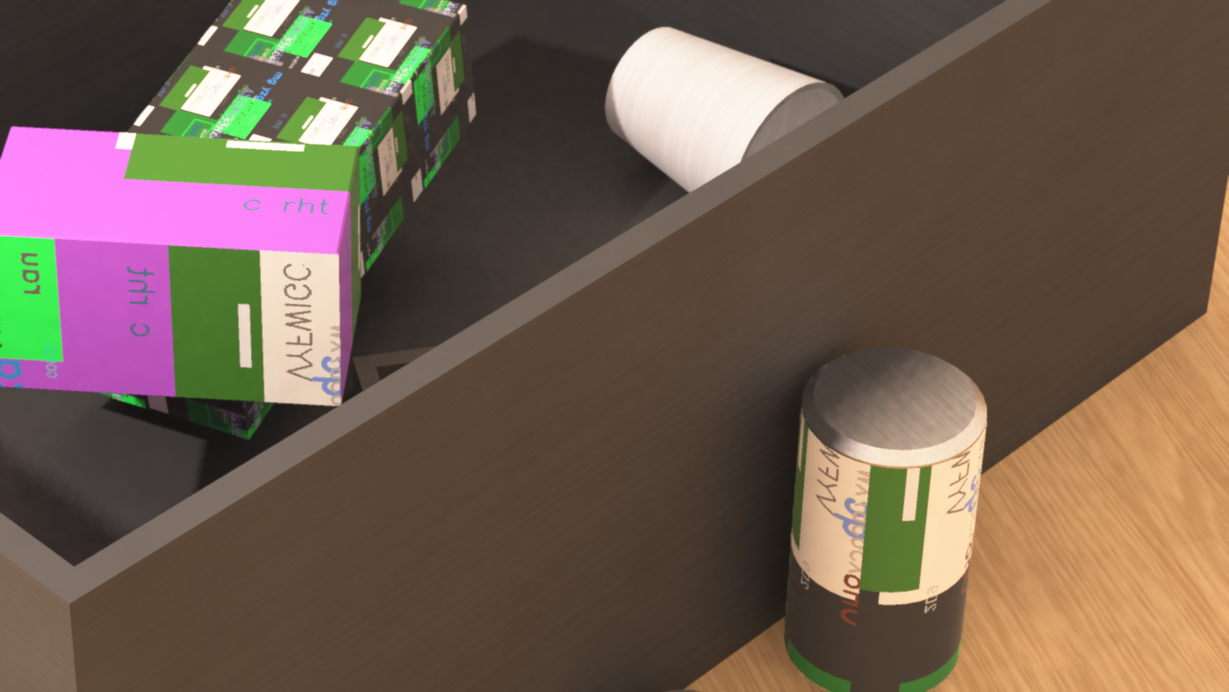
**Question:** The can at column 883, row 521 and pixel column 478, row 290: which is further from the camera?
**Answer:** pixel column 478, row 290

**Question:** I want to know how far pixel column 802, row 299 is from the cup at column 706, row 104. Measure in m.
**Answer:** 0.26

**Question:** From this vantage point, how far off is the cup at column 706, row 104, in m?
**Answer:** 1.57

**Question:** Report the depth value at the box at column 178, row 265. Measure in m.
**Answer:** 1.32

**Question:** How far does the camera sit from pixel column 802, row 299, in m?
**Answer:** 1.32

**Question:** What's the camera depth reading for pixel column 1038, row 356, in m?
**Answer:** 1.48

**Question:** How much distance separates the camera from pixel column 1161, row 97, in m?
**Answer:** 1.45

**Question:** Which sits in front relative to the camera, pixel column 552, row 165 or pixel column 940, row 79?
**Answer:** pixel column 940, row 79

